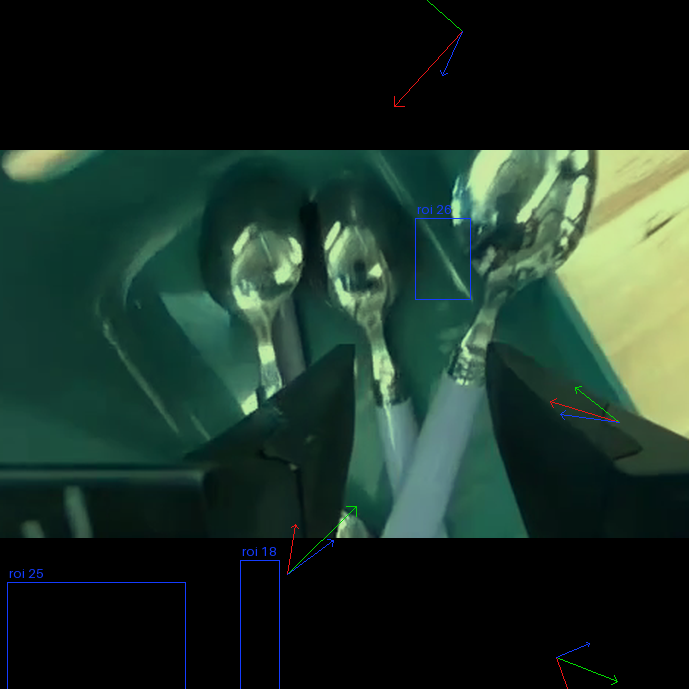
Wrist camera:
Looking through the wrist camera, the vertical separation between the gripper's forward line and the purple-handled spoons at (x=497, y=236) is 3 centimetres up.
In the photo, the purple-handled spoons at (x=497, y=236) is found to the right of the gripper.
